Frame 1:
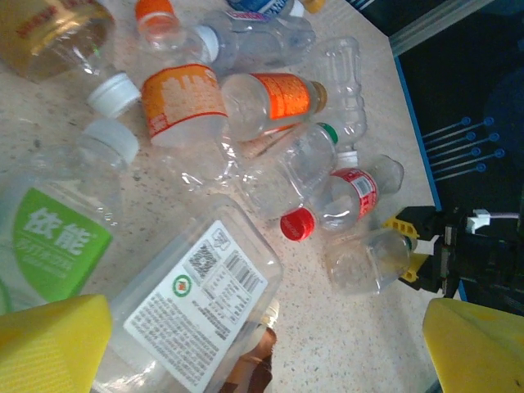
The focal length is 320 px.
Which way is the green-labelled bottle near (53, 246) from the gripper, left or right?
Left.

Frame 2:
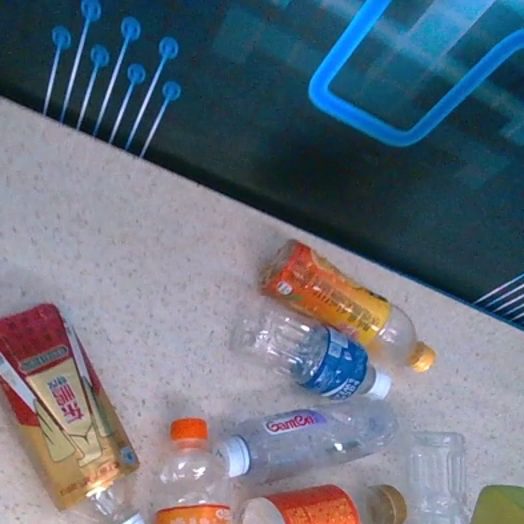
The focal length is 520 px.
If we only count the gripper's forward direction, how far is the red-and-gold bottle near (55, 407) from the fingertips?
0.215m.

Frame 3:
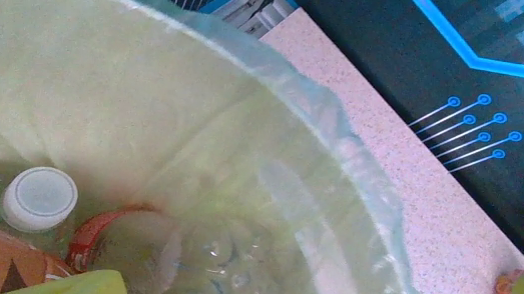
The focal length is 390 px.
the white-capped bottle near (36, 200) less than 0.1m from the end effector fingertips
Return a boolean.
False

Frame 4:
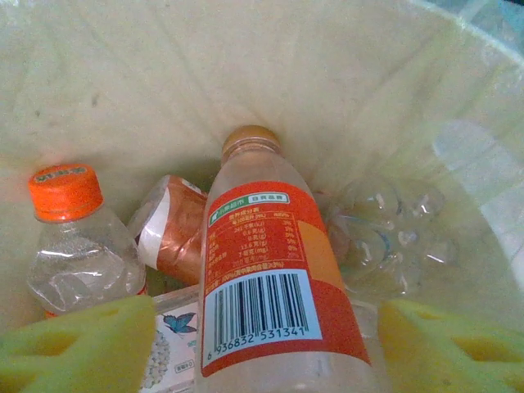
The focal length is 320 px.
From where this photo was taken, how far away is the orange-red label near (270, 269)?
0.103m.

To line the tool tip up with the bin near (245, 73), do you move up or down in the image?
Up.

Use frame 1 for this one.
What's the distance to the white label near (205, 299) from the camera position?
0.191m.

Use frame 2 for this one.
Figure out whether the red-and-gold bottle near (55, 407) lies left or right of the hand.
Left.

